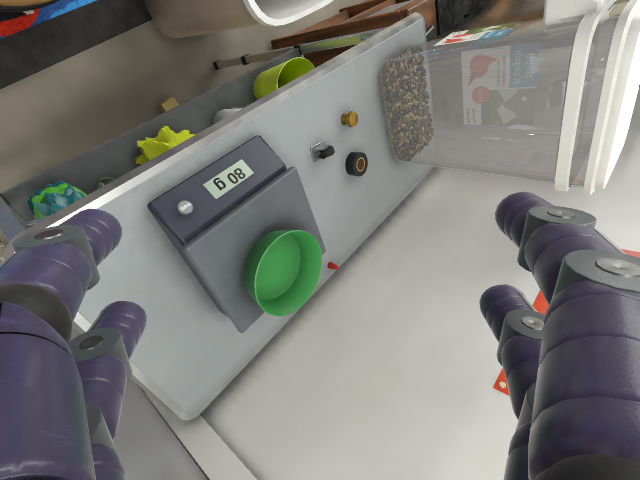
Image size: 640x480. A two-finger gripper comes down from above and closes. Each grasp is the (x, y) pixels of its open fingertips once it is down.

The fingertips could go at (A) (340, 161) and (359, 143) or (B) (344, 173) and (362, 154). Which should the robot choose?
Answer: B

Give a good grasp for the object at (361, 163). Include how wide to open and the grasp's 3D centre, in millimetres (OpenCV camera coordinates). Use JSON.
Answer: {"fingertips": [[352, 180], [356, 146]], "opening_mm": 74, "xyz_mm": [75, -167, 760]}

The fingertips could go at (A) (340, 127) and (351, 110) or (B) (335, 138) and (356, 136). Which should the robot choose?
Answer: A

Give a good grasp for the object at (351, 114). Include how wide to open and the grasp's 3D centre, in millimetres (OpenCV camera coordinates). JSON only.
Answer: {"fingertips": [[345, 131], [346, 106]], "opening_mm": 48, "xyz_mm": [53, -248, 704]}

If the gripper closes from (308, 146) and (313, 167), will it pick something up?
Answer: No

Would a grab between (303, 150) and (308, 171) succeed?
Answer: No

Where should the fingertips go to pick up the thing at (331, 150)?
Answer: [[318, 140], [323, 161]]

